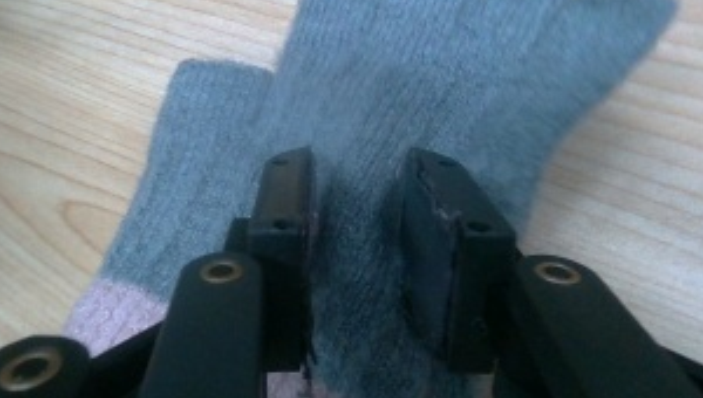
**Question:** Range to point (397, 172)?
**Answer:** ~4.0 in

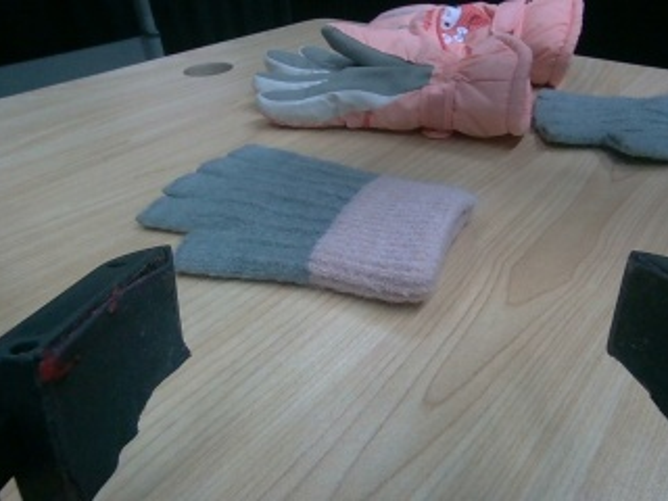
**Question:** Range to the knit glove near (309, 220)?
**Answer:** ~8.5 in

